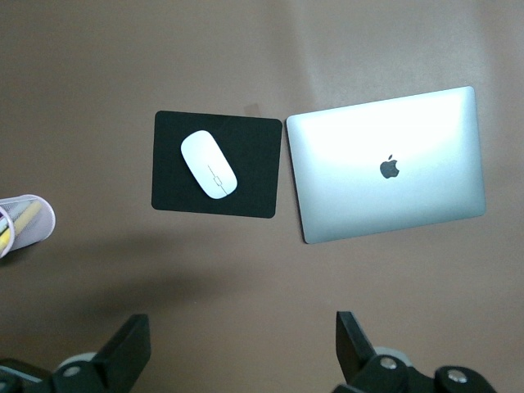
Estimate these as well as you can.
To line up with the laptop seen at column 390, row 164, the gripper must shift right.
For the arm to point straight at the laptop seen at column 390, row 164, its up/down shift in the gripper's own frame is 8.9 cm up.
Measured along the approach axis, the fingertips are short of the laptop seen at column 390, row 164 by 35.6 cm.
